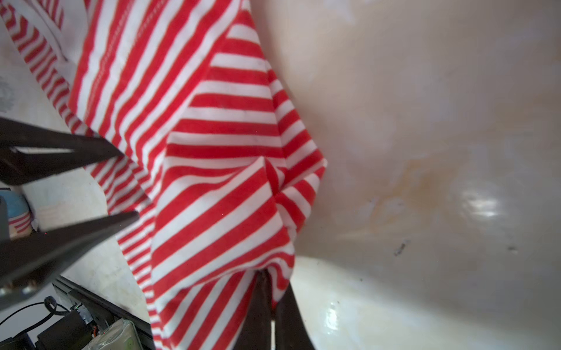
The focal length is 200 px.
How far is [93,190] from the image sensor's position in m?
0.219

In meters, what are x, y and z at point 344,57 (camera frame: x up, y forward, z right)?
(0.037, 0.071, 0.026)

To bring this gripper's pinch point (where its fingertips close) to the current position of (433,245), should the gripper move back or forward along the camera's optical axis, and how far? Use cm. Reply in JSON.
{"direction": "back", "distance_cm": 1.9}

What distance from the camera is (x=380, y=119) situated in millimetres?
71

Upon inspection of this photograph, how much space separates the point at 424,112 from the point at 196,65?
8.8 cm

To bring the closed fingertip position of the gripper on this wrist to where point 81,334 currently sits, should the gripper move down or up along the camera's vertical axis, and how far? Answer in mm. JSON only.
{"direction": "down", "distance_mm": 219}

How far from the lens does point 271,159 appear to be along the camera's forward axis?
3.23 inches

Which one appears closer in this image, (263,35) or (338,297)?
(263,35)

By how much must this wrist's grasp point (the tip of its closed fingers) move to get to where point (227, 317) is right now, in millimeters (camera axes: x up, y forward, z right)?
(-9, -12, -18)

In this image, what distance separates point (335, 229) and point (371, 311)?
0.140ft

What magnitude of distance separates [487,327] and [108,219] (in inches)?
7.68

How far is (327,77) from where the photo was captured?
7.5 cm

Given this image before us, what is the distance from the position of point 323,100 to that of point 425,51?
0.034 metres

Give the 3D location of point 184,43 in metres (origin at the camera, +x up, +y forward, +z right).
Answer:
(0.049, 0.084, -0.037)

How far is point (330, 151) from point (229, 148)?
0.043 meters

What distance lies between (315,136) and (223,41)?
0.052 m

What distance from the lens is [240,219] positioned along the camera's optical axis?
0.076 m

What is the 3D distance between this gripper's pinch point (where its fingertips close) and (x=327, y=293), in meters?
0.035

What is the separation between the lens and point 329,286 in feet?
0.338

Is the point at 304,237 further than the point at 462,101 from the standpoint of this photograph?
Yes

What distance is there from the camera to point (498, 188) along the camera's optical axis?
62 millimetres

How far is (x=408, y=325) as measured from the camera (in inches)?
3.48

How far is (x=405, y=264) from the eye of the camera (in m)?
0.082

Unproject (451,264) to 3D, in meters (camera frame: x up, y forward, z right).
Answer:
(-0.035, 0.074, 0.067)

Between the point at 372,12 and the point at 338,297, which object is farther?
the point at 338,297
